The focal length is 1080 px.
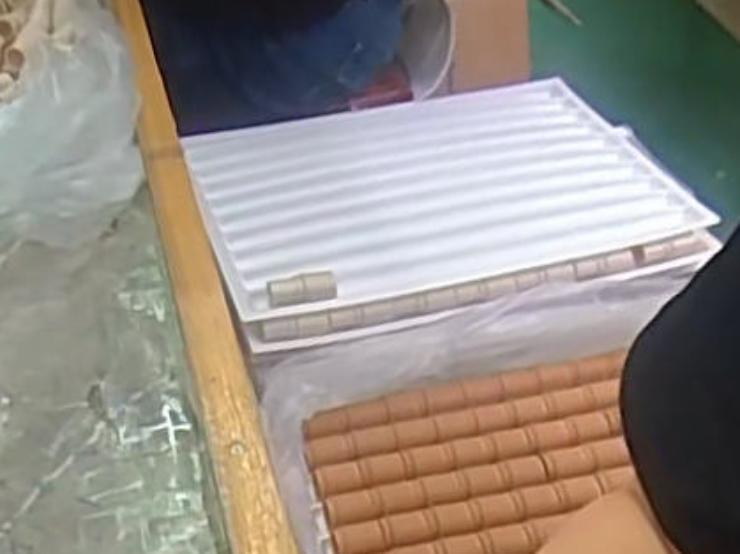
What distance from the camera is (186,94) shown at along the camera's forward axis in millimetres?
1360

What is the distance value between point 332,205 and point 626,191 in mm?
290

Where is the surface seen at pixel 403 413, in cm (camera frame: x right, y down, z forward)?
(2.7, 11.2, 88.4)

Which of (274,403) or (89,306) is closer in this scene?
(89,306)

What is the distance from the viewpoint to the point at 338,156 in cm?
109.3

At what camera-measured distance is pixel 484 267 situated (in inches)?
38.22

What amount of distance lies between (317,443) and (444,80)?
74.5cm

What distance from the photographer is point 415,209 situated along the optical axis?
103.3cm

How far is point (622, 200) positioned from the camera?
1.061 meters

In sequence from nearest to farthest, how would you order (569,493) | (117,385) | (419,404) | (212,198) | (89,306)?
1. (117,385)
2. (89,306)
3. (569,493)
4. (419,404)
5. (212,198)

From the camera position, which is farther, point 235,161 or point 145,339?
point 235,161

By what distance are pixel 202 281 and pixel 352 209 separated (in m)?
0.404

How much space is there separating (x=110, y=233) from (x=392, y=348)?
0.844ft

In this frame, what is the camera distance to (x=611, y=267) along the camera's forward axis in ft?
3.258

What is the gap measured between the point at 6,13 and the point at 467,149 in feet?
1.525

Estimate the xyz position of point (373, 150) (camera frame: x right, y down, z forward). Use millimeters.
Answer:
(4, -130, 1107)

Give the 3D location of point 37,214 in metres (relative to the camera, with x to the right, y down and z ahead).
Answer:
(-0.209, -0.039, 0.665)

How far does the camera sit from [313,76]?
1329mm

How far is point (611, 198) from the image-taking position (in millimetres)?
1063

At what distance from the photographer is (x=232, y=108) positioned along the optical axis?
1.318m

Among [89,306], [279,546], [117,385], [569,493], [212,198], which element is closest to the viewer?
[279,546]

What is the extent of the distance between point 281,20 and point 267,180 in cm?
23.3

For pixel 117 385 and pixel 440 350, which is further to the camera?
pixel 440 350
